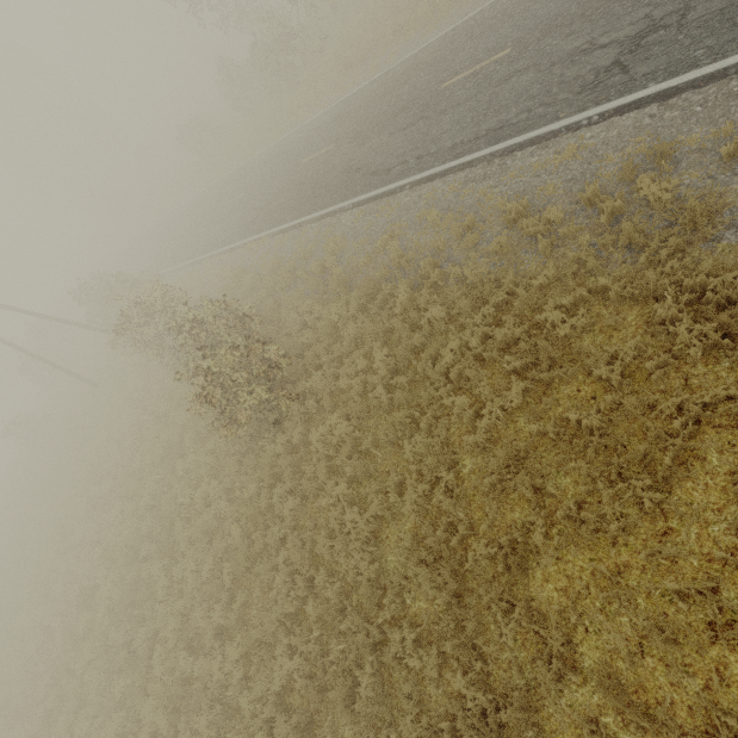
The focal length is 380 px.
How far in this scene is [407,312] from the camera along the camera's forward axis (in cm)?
911

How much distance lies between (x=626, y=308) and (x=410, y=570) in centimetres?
571

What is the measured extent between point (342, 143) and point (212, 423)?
39.5 ft

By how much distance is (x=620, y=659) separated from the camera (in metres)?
4.70

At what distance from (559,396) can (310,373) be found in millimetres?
6761

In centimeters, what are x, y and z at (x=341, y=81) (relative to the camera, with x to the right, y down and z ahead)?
(-138, -1439, 1928)

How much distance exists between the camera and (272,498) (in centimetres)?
973

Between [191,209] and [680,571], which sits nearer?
[680,571]

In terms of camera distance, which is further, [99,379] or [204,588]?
[99,379]

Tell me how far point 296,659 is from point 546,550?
4.98 m

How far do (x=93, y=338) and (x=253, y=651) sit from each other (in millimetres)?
31664

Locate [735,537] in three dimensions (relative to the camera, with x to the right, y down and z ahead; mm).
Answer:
(4346, 1999, 4544)

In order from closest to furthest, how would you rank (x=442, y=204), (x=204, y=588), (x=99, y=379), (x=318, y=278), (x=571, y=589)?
(x=571, y=589) → (x=204, y=588) → (x=442, y=204) → (x=318, y=278) → (x=99, y=379)

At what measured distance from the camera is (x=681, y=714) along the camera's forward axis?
13.9 feet

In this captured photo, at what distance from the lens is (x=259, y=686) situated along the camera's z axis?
22.8 ft

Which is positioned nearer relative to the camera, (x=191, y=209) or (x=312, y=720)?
(x=312, y=720)

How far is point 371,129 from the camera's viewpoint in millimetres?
14245

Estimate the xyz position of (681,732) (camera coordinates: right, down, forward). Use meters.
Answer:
(3.43, 3.99, 4.17)

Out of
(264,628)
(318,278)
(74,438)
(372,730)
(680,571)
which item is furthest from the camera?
(74,438)

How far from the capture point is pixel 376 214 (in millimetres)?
12146
